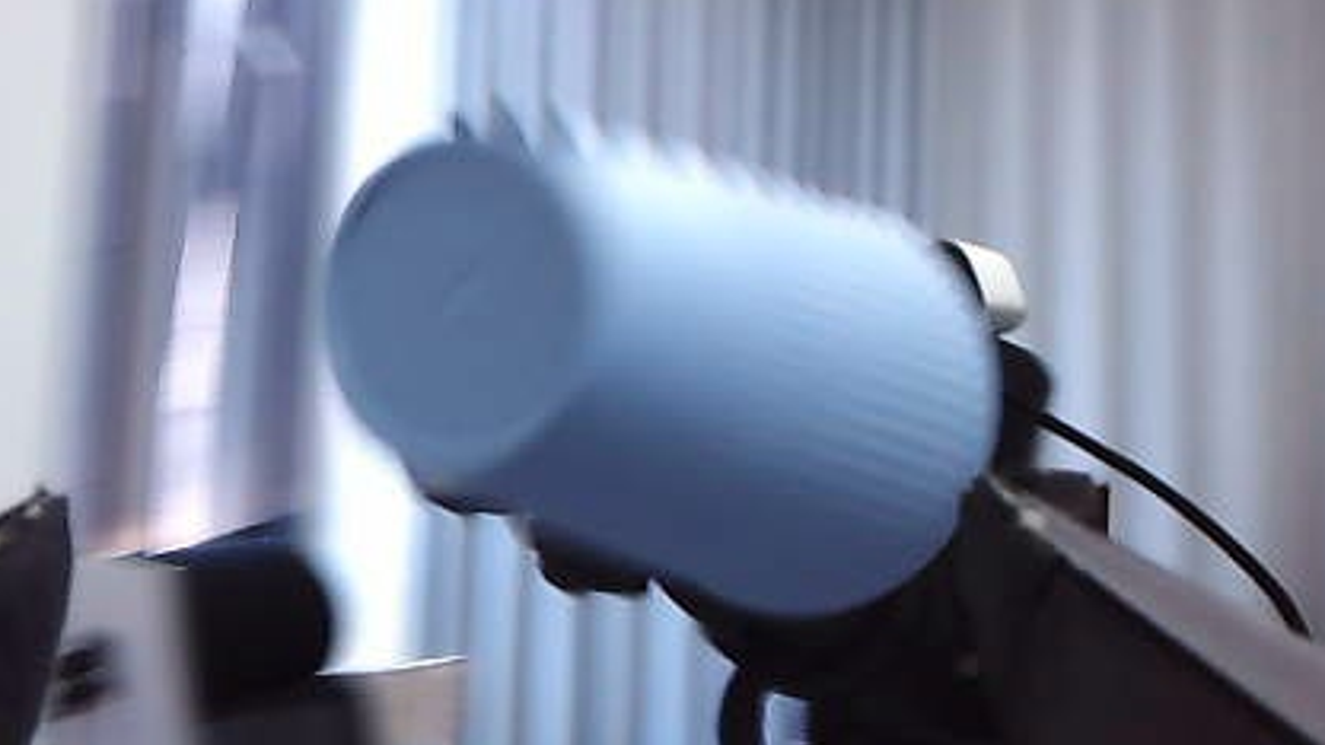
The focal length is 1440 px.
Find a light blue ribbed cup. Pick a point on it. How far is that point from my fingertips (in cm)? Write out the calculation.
Where the fingertips would meet: pixel (516, 533), depth ≈ 13.3 cm
Light blue ribbed cup: pixel (644, 351), depth ≈ 22.6 cm
Forward = object depth - fingertip depth = 22.6 - 13.3 = 9.3 cm
Right of the fingertips ≈ 2.0 cm
Down from the fingertips ≈ -1.0 cm
Total distance = √(forward² + right² + down²) = √(9.3² + 2.0² + (-1.0)²) = 9.6 cm
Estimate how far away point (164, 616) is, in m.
1.318
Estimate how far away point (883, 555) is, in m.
0.252
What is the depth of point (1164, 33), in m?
3.191
